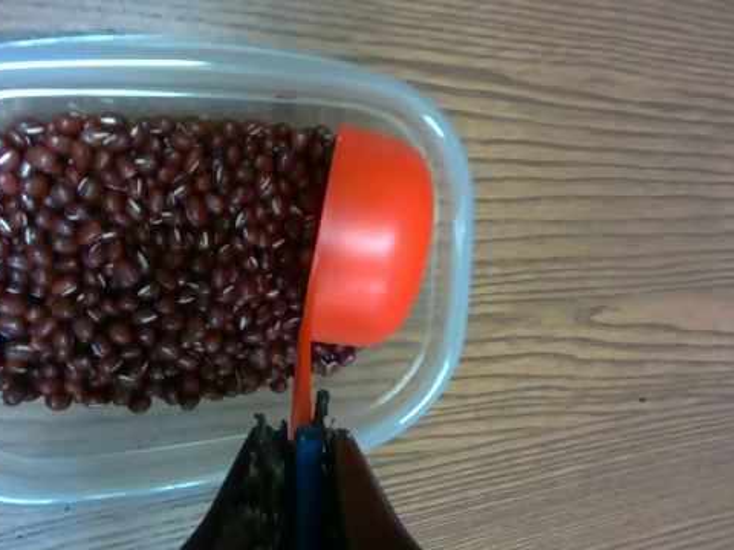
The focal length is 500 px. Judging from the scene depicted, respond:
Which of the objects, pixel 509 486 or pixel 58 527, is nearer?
pixel 58 527

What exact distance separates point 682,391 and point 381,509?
351 millimetres

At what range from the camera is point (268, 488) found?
67 mm

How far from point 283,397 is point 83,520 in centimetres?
9.8

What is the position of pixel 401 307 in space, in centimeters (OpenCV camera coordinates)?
(0.8, 0.8, 12.7)

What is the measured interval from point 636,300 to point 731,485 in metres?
0.19

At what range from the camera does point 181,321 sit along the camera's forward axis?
151 mm

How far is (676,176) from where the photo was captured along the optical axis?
0.30m

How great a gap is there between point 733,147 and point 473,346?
8.06 inches

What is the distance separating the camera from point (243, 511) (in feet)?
0.20

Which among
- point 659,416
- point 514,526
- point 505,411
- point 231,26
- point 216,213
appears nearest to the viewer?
point 216,213

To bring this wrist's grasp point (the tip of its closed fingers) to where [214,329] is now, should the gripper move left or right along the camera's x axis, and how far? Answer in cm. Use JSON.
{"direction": "left", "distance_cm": 3.9}

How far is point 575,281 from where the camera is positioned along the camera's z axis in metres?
0.29

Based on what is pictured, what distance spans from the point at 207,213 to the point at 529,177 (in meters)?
0.17

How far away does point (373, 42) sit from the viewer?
8.25 inches

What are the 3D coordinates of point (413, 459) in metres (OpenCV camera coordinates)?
(0.024, 0.097, 0.264)

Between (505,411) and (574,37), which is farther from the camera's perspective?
(505,411)

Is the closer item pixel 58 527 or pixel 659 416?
pixel 58 527

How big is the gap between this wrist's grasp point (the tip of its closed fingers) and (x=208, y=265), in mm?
80

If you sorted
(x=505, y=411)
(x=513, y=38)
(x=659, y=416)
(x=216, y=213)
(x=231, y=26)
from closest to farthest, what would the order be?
(x=216, y=213) < (x=231, y=26) < (x=513, y=38) < (x=505, y=411) < (x=659, y=416)

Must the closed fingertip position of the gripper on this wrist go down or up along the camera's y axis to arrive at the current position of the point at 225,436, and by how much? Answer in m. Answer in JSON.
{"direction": "down", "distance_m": 0.038}

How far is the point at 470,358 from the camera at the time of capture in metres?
0.27

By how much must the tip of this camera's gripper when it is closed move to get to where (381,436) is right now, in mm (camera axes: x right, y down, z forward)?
(14, 17, 66)

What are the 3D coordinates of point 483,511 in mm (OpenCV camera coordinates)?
(66, 136, 293)

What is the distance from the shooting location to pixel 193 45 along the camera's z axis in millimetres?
179

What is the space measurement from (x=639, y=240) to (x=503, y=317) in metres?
0.10

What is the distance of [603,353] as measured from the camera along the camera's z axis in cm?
30.8
